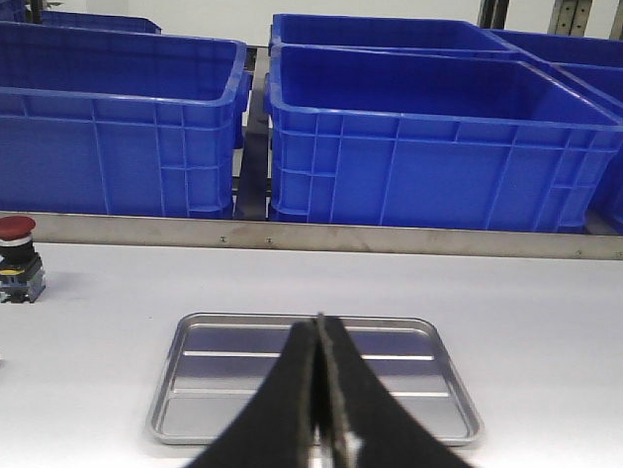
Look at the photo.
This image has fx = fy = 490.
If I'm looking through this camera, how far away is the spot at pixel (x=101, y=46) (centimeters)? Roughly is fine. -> Roughly 77 cm from the viewpoint.
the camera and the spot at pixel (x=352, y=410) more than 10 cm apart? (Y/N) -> N
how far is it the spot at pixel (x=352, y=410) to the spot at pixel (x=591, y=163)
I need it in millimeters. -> About 611 mm, straight-line.
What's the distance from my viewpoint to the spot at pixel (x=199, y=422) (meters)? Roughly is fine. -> About 0.35 m.
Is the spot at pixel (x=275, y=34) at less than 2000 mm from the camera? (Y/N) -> Y
